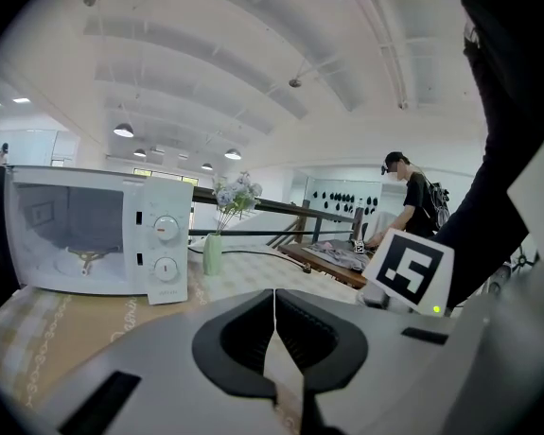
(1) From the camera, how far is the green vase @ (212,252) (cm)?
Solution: 39.8 cm
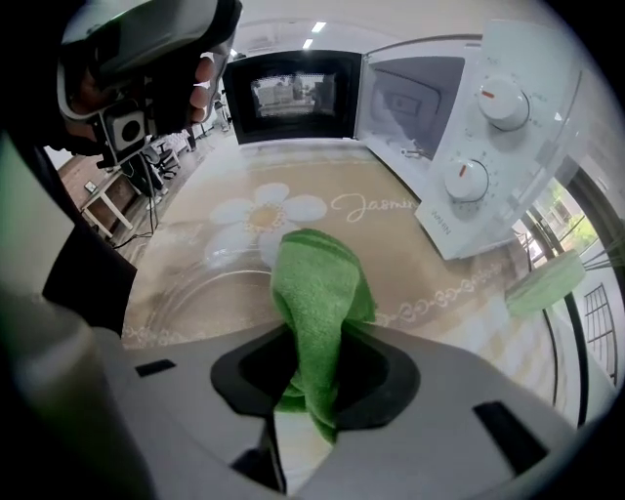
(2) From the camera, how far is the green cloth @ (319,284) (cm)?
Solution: 9.3 cm
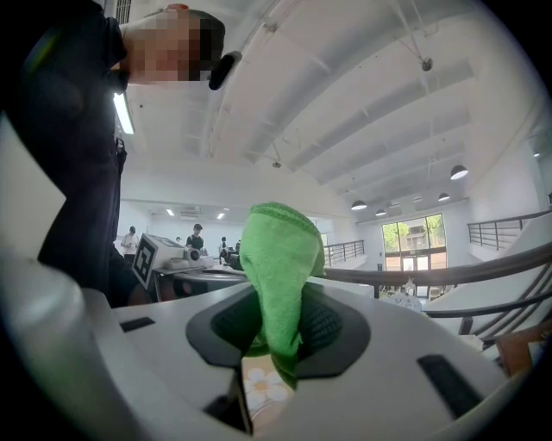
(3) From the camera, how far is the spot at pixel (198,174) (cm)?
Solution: 283.6 cm
